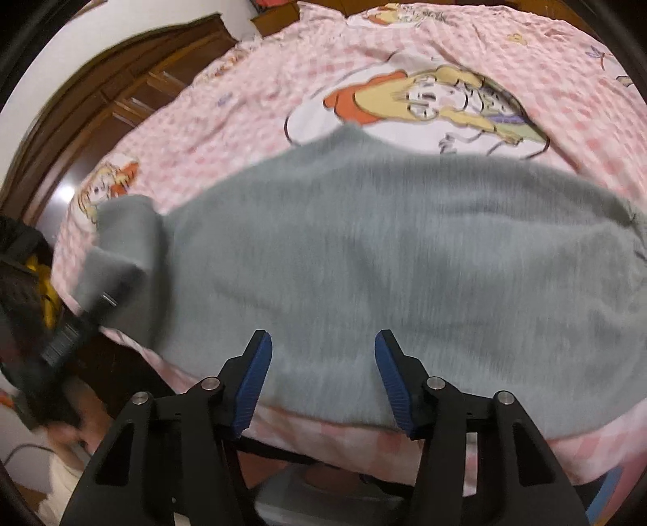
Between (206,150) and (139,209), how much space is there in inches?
10.24

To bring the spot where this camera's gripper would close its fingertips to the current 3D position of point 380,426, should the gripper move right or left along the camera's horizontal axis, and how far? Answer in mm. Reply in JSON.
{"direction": "right", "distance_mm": 32}

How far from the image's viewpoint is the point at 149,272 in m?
0.178

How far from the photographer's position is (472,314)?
12.2 cm

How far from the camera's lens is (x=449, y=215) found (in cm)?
13.7

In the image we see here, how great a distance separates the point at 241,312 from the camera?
185 mm

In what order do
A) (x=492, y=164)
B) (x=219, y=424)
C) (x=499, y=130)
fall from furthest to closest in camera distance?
(x=499, y=130), (x=492, y=164), (x=219, y=424)

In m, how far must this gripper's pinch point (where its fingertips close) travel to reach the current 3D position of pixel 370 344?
0.031

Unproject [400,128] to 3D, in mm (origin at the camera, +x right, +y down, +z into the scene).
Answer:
(70, -131, 195)

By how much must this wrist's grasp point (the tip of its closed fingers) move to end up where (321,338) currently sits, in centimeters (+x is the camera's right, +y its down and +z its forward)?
(-0.3, 0.7, 2.9)

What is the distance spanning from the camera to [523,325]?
4.33 inches

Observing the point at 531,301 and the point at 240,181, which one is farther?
the point at 240,181

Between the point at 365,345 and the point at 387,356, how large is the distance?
4.2 centimetres

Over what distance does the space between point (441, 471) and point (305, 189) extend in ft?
0.605

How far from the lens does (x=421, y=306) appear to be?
0.134 meters

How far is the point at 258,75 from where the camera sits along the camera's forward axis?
1.470 feet

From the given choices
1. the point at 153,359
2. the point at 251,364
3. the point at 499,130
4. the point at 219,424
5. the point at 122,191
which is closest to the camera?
the point at 219,424

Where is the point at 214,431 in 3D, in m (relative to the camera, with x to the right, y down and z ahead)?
(-0.033, 0.048, 0.058)

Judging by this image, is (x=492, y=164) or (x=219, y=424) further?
(x=492, y=164)

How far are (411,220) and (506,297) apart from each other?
76 millimetres

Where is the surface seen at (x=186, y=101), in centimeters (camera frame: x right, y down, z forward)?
(-43.7, -53.9, 56.0)

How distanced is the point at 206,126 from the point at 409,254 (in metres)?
0.508

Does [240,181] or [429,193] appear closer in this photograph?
[429,193]

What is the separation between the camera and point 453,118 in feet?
0.601

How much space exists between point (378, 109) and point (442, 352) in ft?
0.777

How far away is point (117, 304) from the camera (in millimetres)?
158

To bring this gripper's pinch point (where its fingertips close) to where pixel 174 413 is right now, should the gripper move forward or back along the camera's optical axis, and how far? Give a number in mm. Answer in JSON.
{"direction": "back", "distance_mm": 68}
